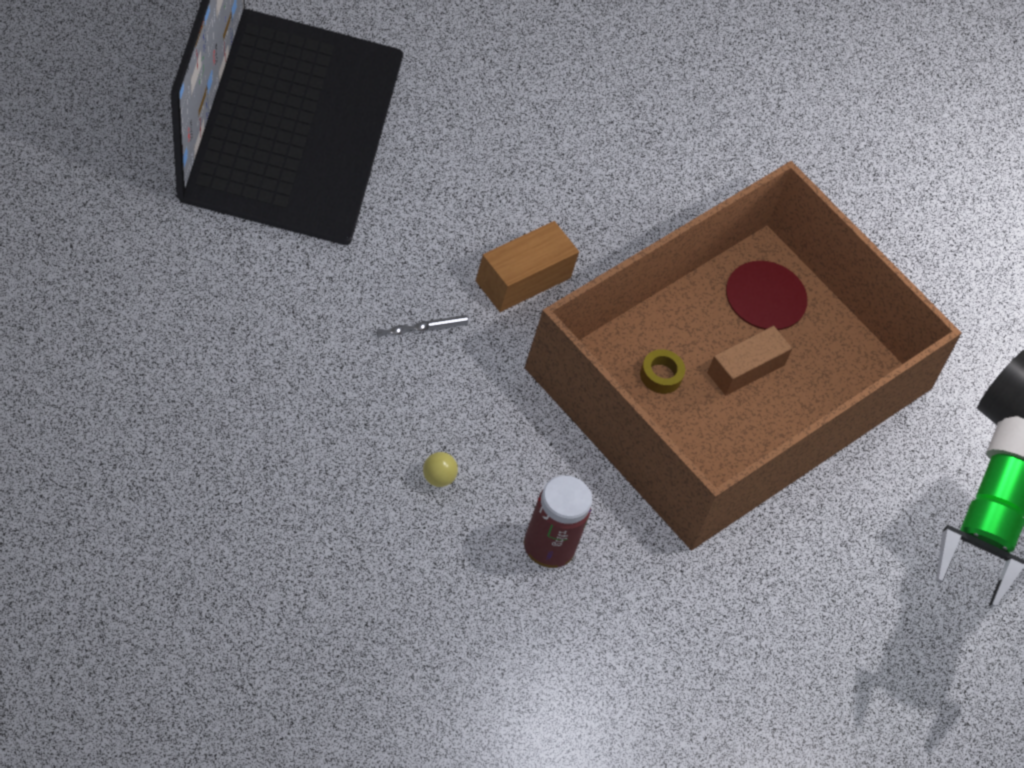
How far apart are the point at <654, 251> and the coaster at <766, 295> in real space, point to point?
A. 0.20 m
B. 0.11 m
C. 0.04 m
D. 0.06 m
A
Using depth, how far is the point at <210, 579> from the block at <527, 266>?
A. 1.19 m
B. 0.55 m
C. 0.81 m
B
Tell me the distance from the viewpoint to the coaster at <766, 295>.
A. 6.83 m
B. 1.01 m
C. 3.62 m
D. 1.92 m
C
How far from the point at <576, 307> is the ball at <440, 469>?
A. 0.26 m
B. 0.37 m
A
